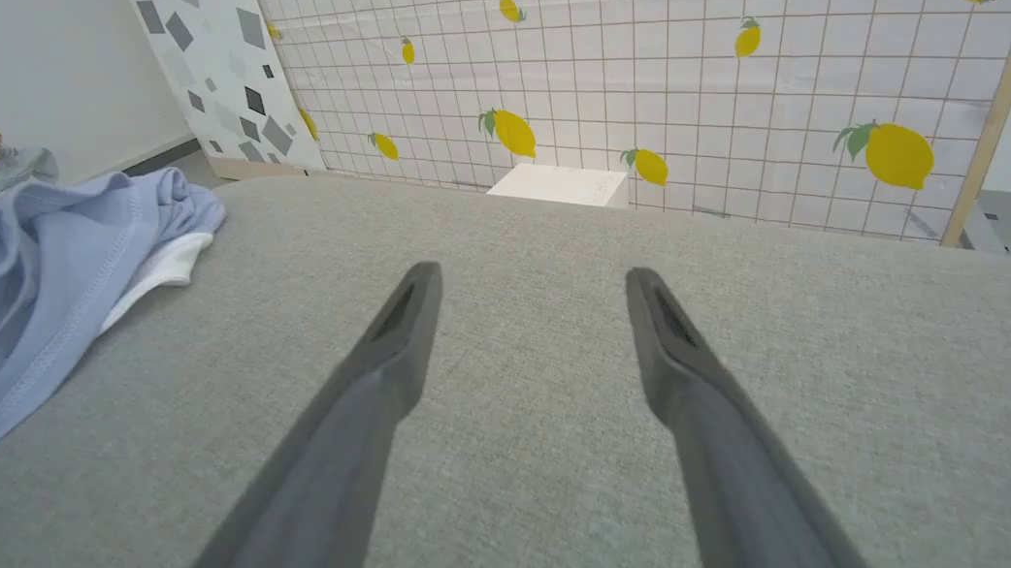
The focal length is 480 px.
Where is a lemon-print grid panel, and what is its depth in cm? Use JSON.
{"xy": [671, 33], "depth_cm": 68.6}
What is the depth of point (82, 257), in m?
0.248
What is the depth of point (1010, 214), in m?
0.771
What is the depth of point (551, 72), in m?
0.803
